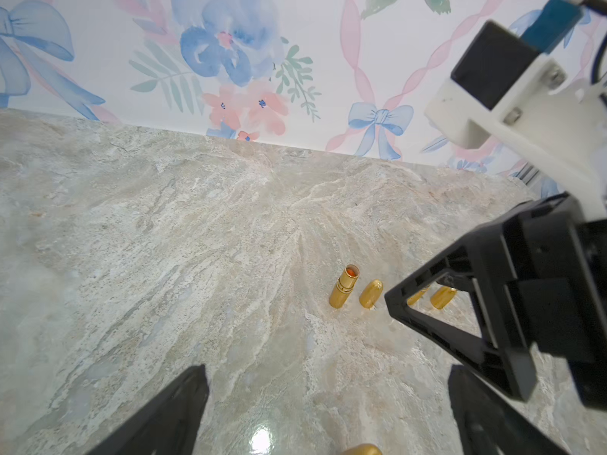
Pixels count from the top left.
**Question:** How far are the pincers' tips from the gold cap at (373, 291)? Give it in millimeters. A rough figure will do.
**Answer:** 209 millimeters

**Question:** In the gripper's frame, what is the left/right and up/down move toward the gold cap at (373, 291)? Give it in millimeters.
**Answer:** 51 millimeters right, 107 millimeters down

